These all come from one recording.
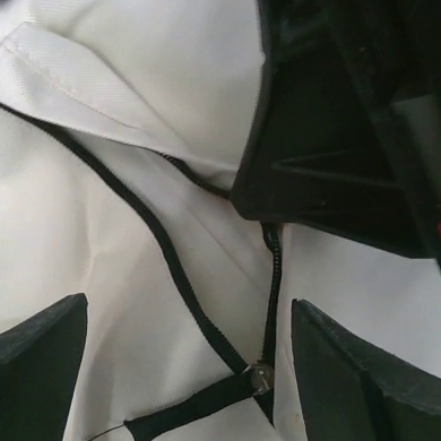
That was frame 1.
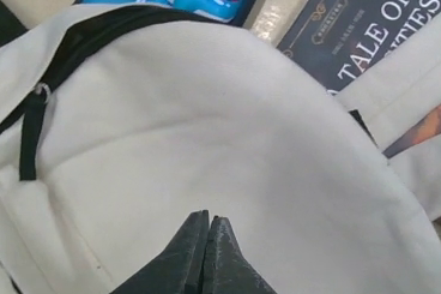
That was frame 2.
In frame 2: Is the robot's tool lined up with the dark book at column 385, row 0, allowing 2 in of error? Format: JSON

{"value": false}

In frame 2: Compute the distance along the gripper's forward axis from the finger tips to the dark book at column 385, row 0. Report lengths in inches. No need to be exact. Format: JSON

{"value_in": 8}

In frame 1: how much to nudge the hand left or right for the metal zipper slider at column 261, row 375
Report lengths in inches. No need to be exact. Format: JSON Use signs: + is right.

{"right_in": 1}

